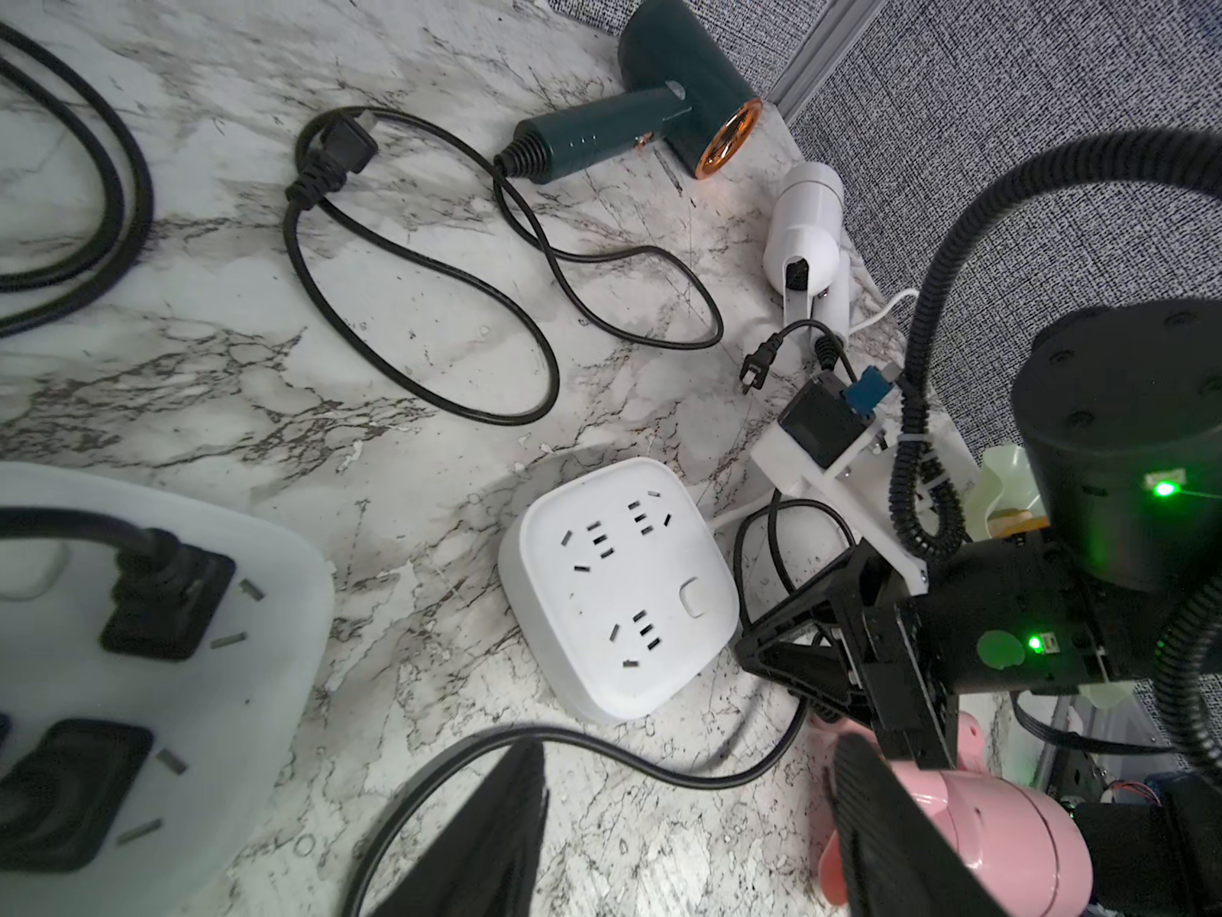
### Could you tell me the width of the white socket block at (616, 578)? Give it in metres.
0.097

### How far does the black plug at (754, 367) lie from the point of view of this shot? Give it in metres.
0.366

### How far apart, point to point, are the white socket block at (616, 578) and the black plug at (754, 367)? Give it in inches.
7.9

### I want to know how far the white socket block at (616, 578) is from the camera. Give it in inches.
8.6

